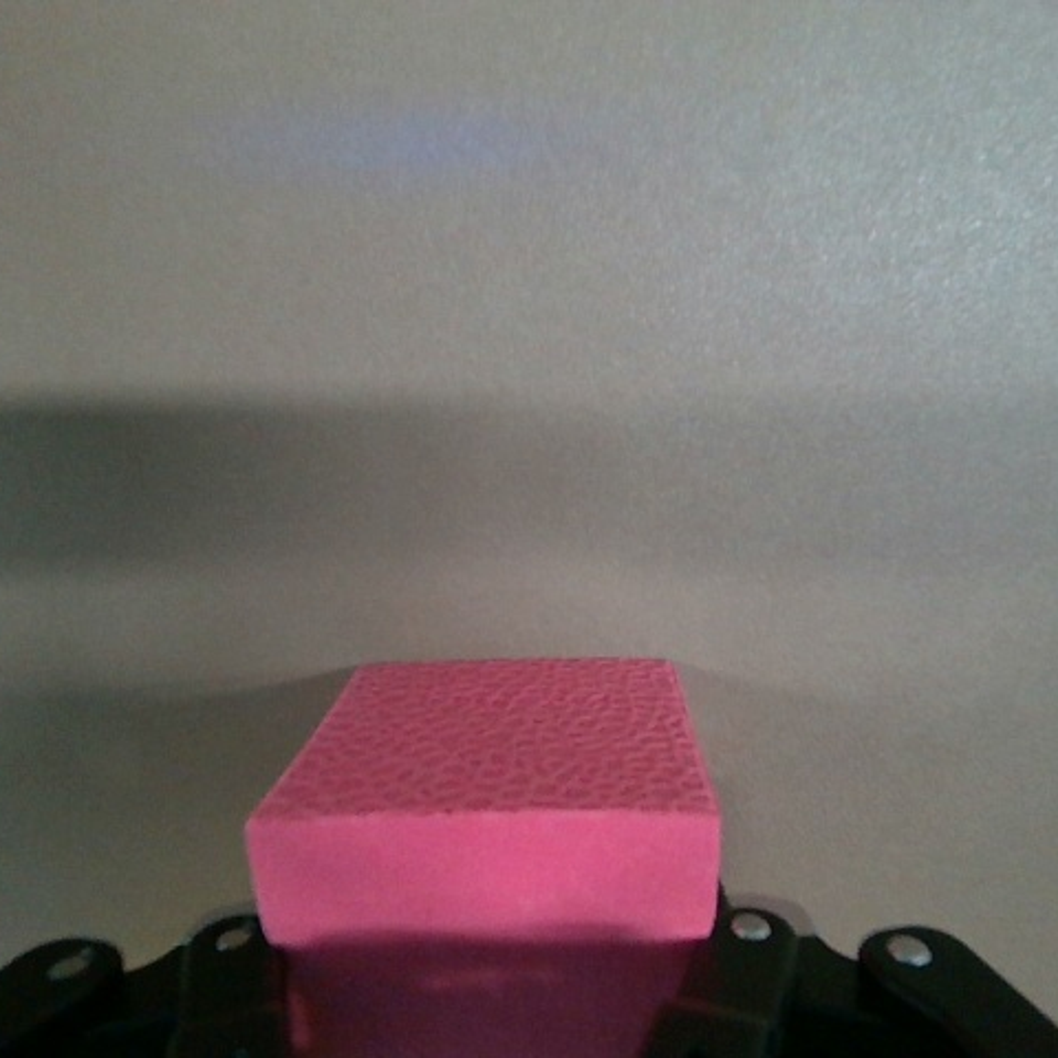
Width of the matte pink-red foam cube greater than 2 cm? True or false?
Answer:
True.
How far back from the lens is the matte pink-red foam cube? Tell me briefly.
Answer:
About 10.9 cm from the camera.
